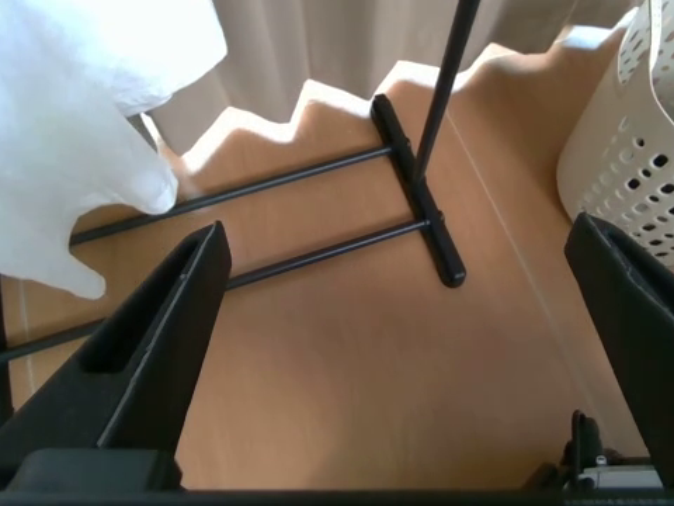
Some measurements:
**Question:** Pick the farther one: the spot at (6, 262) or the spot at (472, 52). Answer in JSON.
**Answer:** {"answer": "spot at (472, 52)"}

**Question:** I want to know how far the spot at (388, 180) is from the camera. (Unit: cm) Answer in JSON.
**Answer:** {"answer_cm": 86.4}

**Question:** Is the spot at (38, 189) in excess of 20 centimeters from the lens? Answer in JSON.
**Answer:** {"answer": true}

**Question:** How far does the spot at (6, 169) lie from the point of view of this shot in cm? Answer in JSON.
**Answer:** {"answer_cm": 37.0}

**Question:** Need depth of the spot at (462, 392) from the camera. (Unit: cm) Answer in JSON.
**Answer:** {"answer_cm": 72.4}

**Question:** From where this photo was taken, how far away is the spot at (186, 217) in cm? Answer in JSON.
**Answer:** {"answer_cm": 84.1}

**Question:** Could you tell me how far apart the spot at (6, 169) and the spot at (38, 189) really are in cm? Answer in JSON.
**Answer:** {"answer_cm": 4.5}

